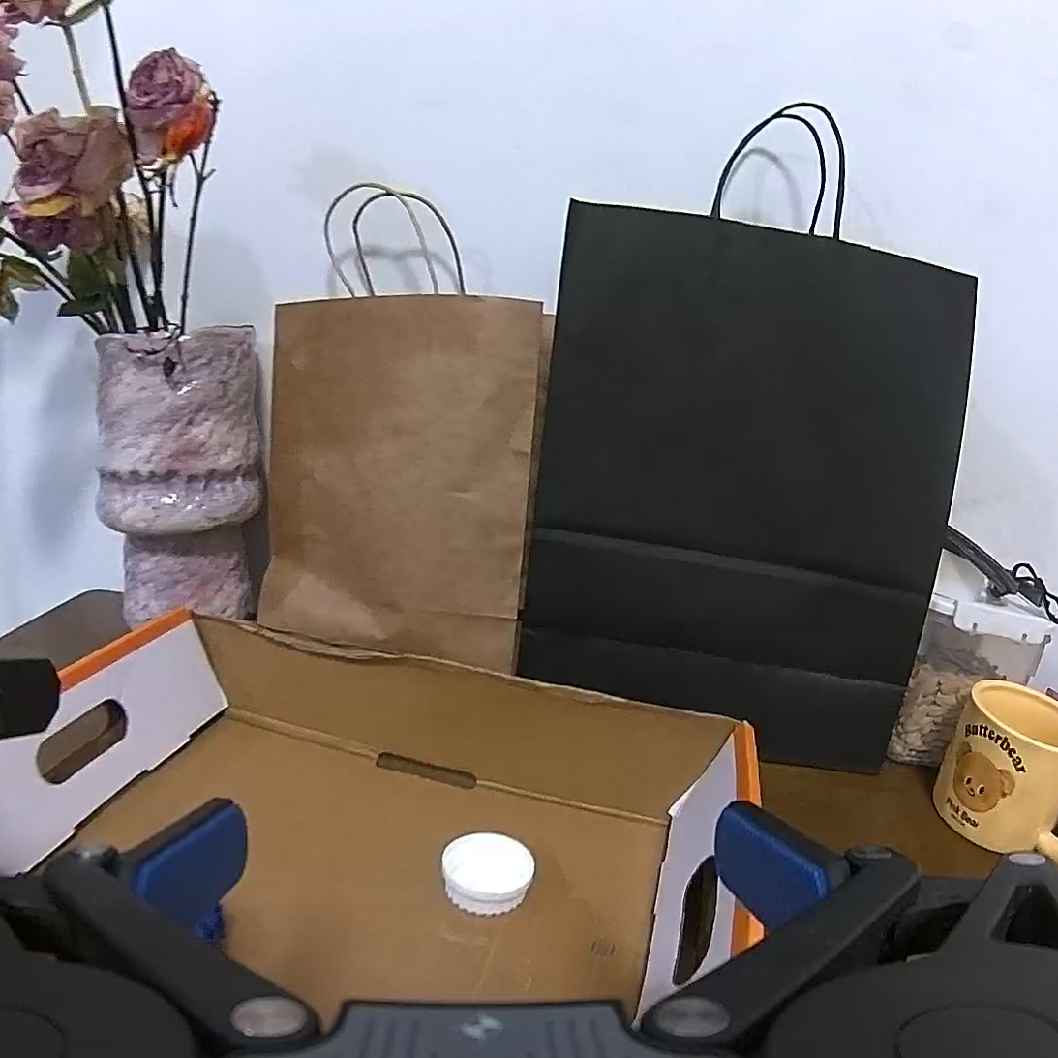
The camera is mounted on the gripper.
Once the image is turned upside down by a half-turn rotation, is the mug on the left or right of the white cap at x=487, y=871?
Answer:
left
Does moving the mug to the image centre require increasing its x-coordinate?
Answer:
no
